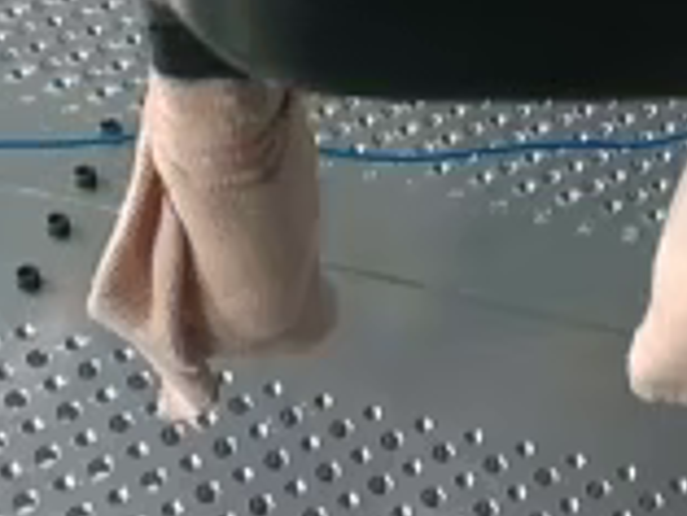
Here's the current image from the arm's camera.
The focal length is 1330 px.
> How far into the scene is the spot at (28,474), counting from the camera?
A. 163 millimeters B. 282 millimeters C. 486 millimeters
C
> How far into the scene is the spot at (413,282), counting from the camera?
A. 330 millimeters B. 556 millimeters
B
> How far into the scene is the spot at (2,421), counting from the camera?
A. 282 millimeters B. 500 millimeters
B
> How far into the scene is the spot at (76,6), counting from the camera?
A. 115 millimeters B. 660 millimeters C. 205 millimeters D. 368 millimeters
B
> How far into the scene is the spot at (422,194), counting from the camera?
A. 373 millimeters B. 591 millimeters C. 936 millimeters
B
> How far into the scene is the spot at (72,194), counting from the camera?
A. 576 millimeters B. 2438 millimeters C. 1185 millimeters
A
